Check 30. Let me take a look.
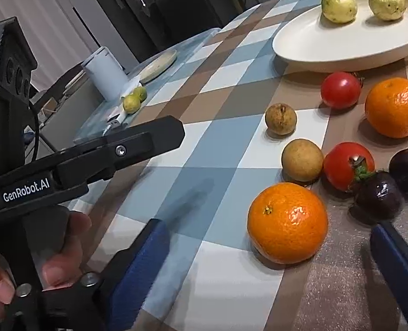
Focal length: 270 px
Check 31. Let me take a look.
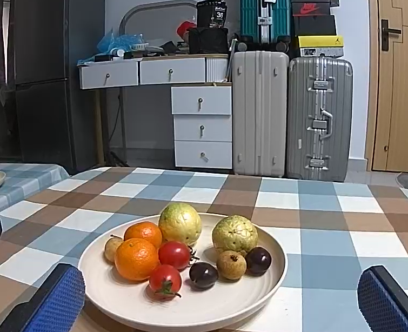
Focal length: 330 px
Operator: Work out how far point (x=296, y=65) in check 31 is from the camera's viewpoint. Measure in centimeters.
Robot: 168
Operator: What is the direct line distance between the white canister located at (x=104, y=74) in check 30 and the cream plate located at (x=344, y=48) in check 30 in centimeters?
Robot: 106
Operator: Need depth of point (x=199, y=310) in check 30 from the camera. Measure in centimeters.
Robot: 15
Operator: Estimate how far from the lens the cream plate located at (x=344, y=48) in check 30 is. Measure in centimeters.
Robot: 24
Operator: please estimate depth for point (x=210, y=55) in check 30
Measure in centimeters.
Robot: 47
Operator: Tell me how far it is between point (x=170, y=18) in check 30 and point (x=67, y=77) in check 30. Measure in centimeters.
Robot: 109
